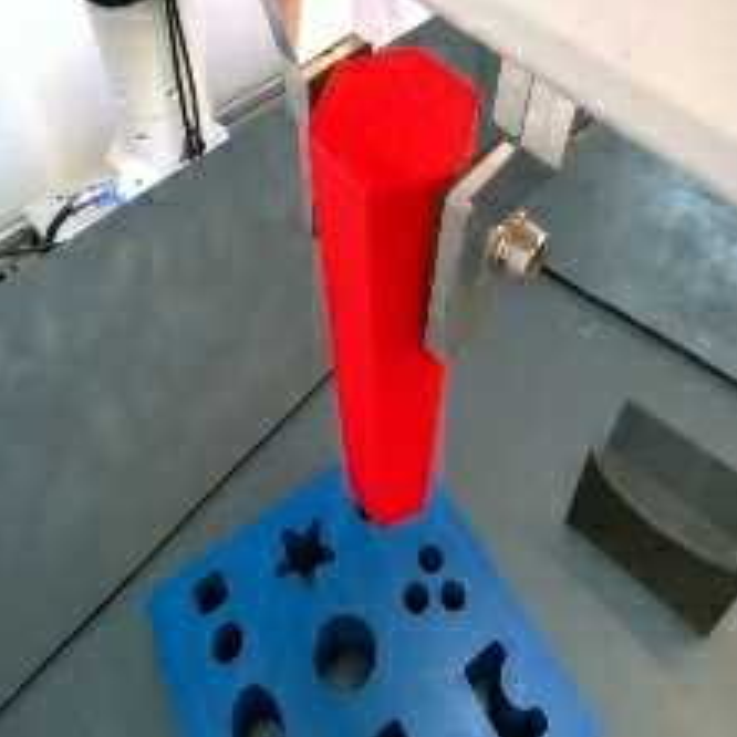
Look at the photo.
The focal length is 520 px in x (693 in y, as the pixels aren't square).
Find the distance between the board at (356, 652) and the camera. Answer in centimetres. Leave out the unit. 39.7
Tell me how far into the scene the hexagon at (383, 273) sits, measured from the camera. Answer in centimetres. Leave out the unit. 13.3
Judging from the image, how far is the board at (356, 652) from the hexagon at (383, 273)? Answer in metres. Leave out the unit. 0.320
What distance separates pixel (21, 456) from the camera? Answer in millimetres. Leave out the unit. 393
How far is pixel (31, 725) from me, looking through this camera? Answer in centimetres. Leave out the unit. 37.6
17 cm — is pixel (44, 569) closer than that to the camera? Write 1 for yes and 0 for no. 0
